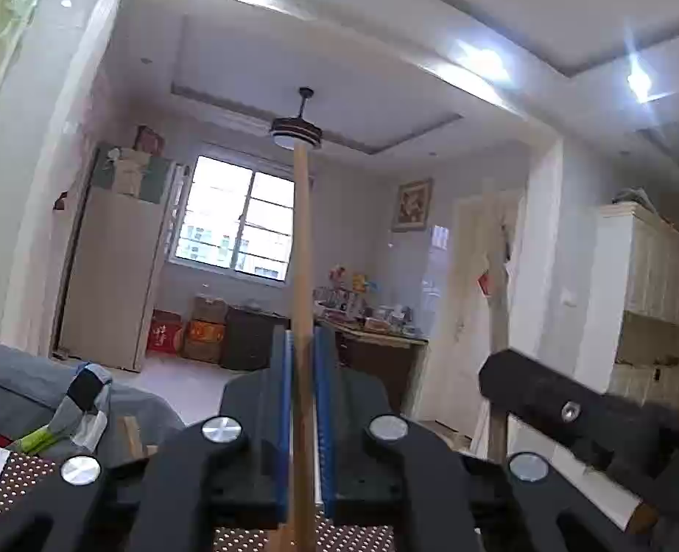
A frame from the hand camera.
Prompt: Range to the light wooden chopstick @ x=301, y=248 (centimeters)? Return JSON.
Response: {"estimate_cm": 13.8}

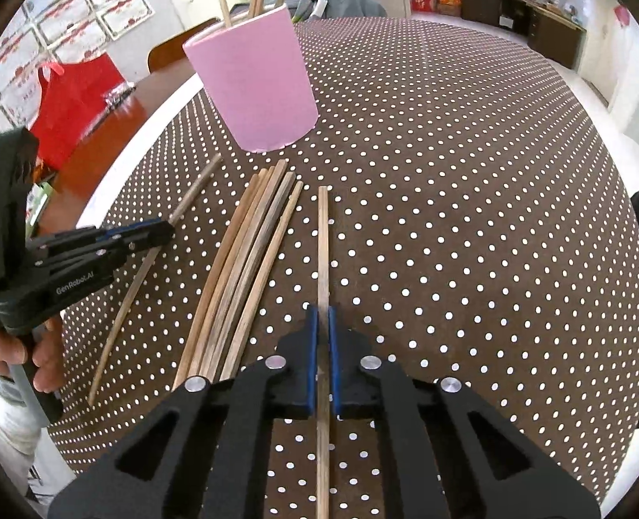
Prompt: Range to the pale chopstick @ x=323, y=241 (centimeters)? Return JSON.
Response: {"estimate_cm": 15.9}

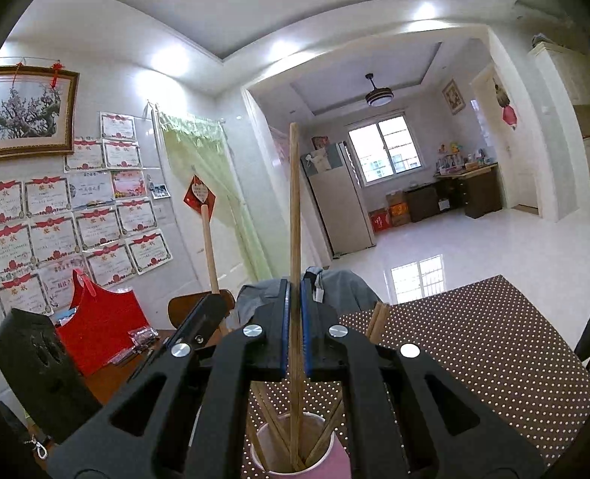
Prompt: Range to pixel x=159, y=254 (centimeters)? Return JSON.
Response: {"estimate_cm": 118.4}

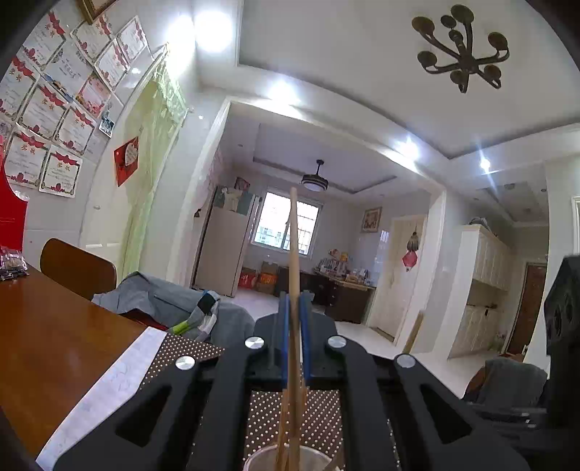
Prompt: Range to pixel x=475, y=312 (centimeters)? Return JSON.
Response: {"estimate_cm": 239.3}

